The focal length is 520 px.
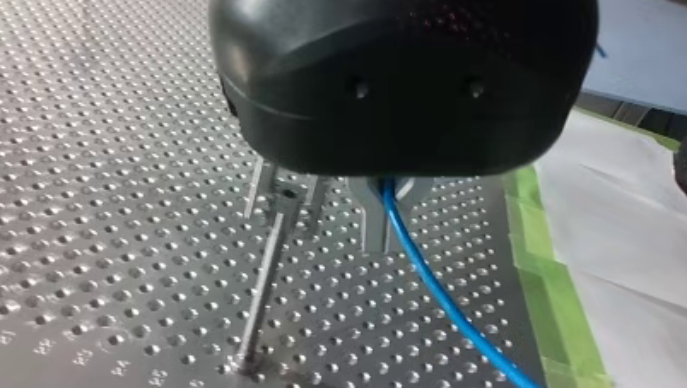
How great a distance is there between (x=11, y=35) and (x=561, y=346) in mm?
565

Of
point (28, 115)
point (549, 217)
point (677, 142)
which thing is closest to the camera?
point (28, 115)

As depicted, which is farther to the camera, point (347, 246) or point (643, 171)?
point (643, 171)

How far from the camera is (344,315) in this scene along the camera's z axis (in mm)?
342

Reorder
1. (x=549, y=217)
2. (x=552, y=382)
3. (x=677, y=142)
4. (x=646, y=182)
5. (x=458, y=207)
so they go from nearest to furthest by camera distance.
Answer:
(x=552, y=382) < (x=458, y=207) < (x=549, y=217) < (x=646, y=182) < (x=677, y=142)

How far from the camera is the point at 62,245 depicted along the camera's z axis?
0.33 m

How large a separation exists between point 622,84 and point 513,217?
0.52 metres

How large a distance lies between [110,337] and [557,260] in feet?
1.21

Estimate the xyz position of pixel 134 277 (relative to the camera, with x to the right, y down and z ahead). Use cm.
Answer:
(-12.9, 5.2, 32.0)

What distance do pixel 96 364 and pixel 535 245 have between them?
14.57 inches

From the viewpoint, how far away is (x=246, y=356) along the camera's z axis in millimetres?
289

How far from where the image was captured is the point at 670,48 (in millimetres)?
1013

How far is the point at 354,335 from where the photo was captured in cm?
33.6

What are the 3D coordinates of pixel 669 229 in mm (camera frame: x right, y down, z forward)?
(388, 43, 618)

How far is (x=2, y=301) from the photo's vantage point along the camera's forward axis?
282 mm

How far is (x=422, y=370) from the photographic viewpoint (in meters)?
0.32

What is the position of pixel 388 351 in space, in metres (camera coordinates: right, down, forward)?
(0.029, 0.100, 0.328)

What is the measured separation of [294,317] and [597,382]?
0.21 meters

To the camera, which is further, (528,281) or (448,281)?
(528,281)

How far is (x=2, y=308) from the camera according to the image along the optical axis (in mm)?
279

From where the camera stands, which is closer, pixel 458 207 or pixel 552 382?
pixel 552 382

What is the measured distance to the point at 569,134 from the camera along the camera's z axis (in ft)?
2.40

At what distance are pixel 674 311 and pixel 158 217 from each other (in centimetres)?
44.7
